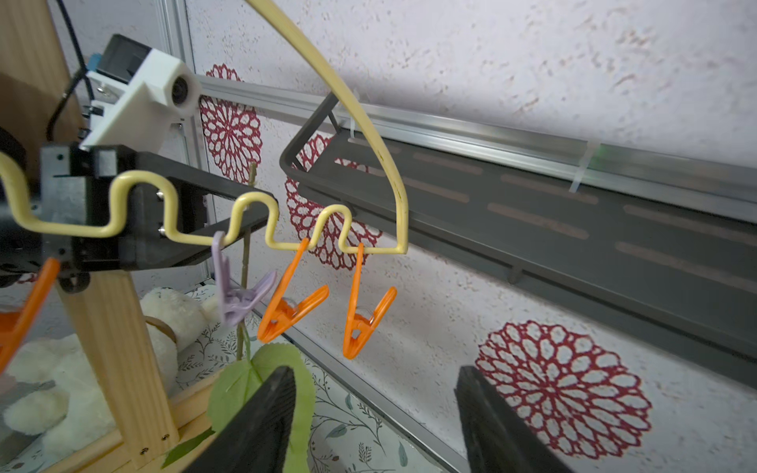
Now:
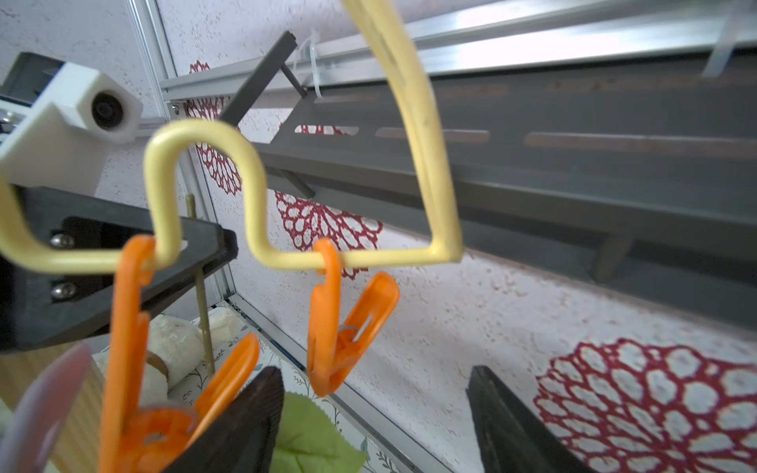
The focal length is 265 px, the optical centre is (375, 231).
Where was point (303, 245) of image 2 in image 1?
[307, 237]
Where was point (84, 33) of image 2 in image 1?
[114, 18]
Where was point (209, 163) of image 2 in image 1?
[218, 151]
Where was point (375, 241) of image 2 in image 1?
[375, 242]
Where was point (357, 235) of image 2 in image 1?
[360, 237]
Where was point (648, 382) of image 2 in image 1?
[540, 347]
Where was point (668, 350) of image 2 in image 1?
[551, 327]
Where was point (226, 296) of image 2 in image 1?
[214, 275]
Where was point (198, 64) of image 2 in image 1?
[223, 67]
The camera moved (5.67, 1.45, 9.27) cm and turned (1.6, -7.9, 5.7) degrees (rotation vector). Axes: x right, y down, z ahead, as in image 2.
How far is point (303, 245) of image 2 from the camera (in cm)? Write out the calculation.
Same point in image 1: (307, 237)
Lens distortion: small
Corrected for the turn = (307, 237) rotated by (-1.6, 7.9, -5.7) degrees = (346, 249)
Parallax in x = 346 - 303 = 43 px
Pixels from centre = 346 - 375 = -29 px
Depth = (focal length * move right - pixels from centre * move ahead) / parallax = (265 * 5.67 - (-29) * 9.27) / 43 = (1502.55 - (-268.83)) / 43 = 1771.38 / 43 = 41.2 cm
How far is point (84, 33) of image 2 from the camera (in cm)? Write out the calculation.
Same point in image 1: (114, 18)
Lens distortion: small, but non-square pixels can throw off triangulation
Depth by eye: about 41.9 cm
